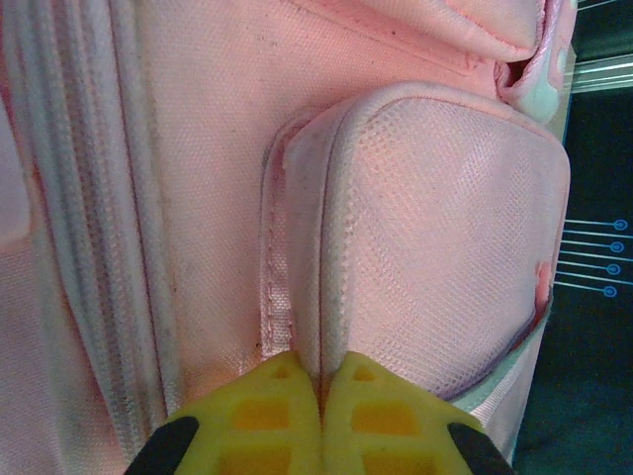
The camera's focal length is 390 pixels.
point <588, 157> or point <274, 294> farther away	point <588, 157>
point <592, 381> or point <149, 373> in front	point <149, 373>
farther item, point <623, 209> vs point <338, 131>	point <623, 209>
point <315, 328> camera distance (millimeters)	85
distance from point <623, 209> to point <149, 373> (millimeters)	768
